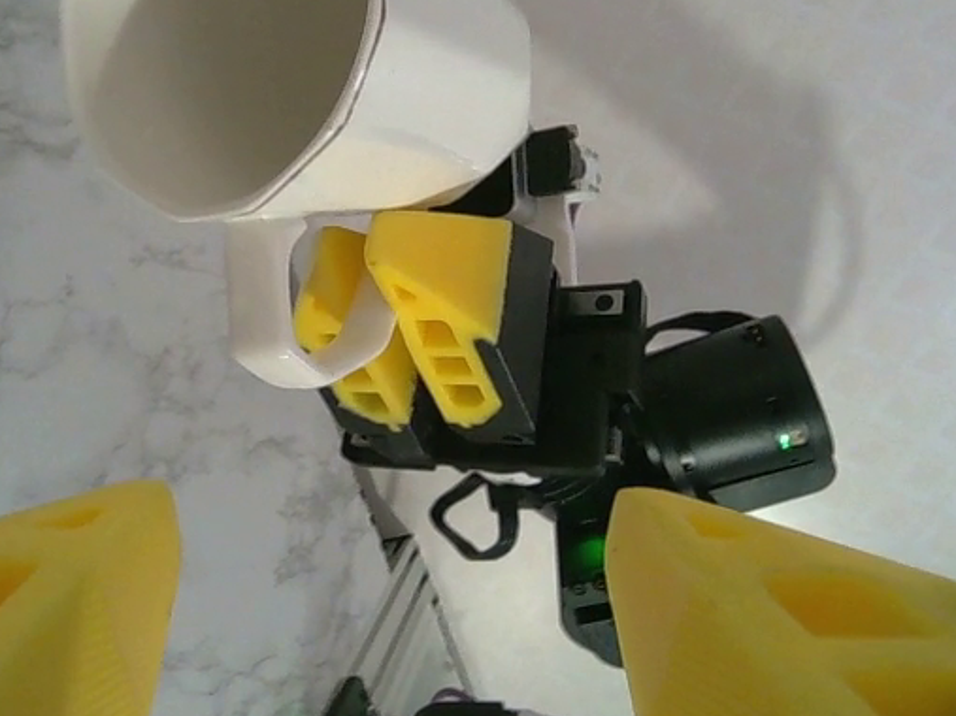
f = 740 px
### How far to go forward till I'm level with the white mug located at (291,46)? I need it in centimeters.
~12.6 cm.

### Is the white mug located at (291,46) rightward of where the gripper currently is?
No.

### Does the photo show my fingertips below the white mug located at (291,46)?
Yes.

